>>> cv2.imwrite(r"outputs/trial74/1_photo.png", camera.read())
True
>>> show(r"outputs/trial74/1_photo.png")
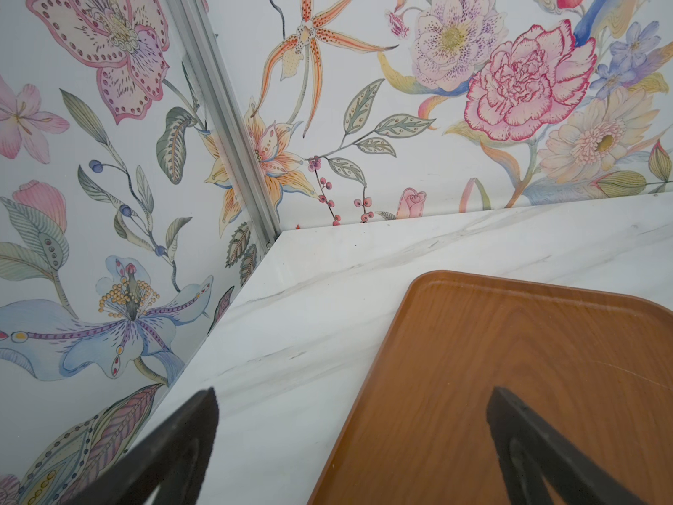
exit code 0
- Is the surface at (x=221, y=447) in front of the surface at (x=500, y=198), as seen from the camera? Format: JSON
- {"answer": true}
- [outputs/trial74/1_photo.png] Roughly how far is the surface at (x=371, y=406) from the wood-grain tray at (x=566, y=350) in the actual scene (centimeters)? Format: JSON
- {"answer_cm": 16.6}
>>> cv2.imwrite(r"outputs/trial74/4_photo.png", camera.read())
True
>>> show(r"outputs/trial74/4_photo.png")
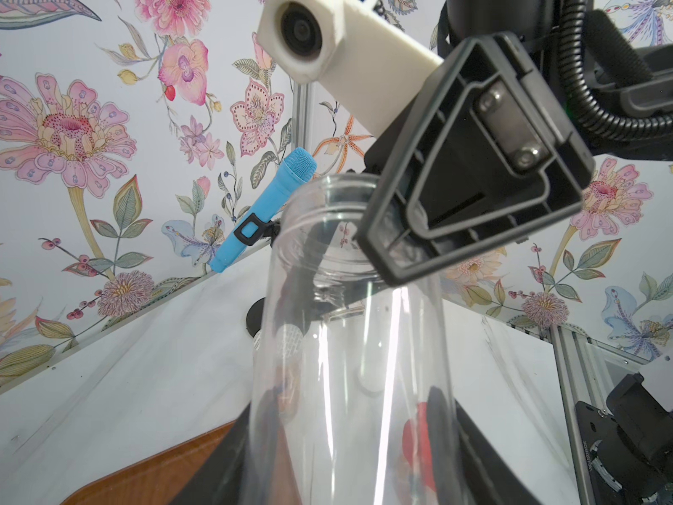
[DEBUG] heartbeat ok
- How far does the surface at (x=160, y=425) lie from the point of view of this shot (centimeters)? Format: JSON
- {"answer_cm": 38.2}
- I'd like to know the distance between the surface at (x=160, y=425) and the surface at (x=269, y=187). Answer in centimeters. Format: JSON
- {"answer_cm": 32.8}
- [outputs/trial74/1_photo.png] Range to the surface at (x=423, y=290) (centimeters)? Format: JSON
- {"answer_cm": 32.0}
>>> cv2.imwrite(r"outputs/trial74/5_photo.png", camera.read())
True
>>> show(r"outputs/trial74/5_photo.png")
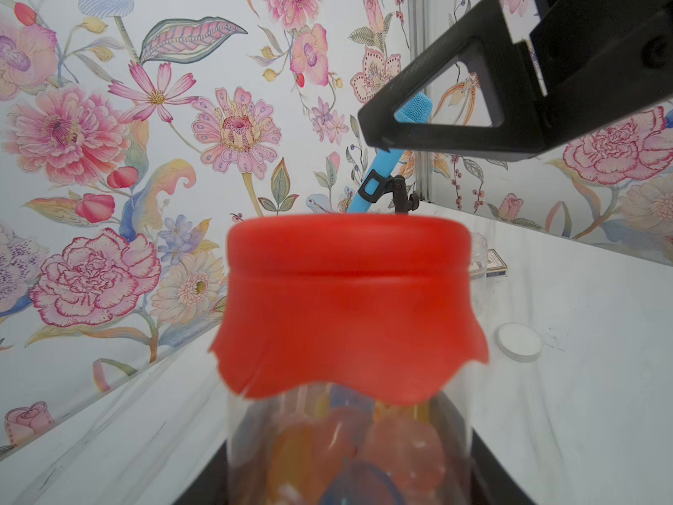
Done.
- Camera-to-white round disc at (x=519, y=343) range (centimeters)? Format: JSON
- {"answer_cm": 37.6}
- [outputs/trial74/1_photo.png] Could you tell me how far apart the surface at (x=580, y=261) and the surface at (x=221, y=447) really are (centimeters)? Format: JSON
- {"answer_cm": 39.3}
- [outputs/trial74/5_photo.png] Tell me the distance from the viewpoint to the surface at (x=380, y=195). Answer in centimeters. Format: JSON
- {"answer_cm": 45.2}
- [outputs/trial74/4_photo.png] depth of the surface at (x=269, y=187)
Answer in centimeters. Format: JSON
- {"answer_cm": 43.2}
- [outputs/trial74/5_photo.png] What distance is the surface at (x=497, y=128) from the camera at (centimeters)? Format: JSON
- {"answer_cm": 11.2}
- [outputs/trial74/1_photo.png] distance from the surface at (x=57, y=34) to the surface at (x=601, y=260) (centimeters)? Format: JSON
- {"answer_cm": 60.6}
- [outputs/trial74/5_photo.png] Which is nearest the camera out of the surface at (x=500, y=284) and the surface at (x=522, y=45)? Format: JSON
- {"answer": "surface at (x=522, y=45)"}
